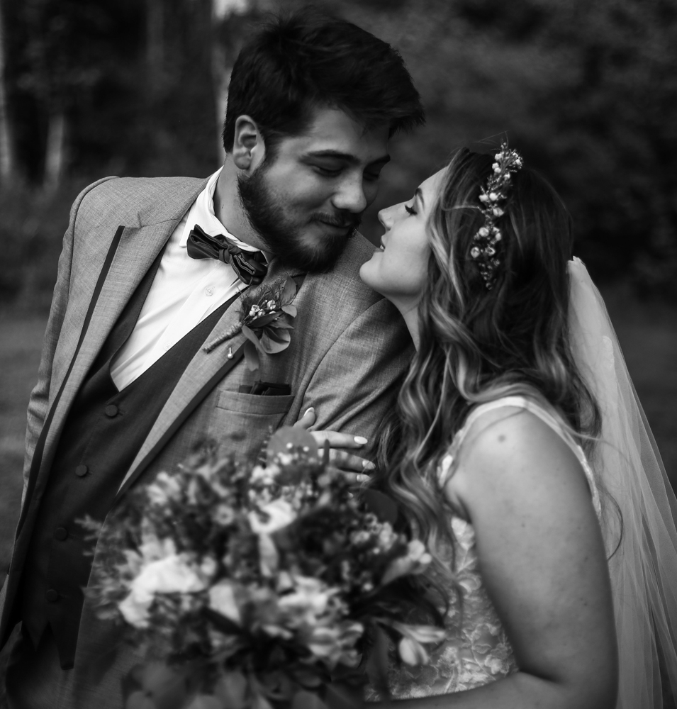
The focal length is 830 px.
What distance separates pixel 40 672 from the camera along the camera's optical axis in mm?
2699

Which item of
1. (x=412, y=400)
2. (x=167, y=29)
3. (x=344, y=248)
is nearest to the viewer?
(x=412, y=400)

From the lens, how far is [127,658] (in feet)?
8.12

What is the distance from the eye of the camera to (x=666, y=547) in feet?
8.47

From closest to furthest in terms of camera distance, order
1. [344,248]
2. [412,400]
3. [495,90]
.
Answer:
[412,400], [344,248], [495,90]

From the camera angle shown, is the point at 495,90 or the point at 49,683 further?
the point at 495,90

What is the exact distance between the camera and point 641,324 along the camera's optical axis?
12.9 m

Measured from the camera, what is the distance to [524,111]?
13.0 meters

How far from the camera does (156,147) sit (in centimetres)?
1507

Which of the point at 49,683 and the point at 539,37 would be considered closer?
the point at 49,683

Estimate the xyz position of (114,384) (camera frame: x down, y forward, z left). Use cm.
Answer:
(10, 269, 72)

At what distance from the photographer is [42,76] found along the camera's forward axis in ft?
48.0

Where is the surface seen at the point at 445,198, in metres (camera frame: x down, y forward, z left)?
(-0.44, 2.36, -0.30)

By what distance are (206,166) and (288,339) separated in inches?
405

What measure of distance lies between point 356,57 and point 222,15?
3.52m

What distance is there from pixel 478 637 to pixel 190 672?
863mm

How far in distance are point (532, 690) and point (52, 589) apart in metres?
1.47

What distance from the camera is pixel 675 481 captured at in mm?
5746

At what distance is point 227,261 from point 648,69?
1378 centimetres

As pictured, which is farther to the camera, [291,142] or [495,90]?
[495,90]

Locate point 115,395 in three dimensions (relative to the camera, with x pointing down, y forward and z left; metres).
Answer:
(0.13, 2.69, 0.72)

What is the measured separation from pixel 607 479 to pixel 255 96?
5.60ft

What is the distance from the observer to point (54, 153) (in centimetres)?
1530
